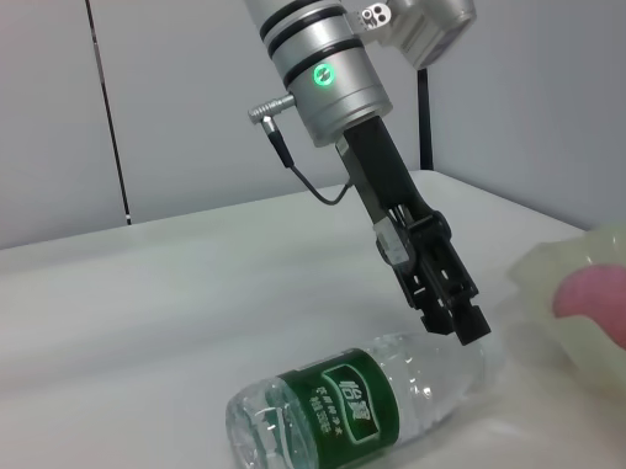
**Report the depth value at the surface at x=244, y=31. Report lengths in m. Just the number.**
0.911

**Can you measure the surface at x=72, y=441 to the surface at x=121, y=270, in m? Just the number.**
0.303

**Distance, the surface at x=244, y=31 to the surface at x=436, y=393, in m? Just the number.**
0.602

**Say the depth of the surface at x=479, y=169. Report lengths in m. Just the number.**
0.924

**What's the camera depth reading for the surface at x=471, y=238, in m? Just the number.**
0.766

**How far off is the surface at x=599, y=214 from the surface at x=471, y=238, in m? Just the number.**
0.123

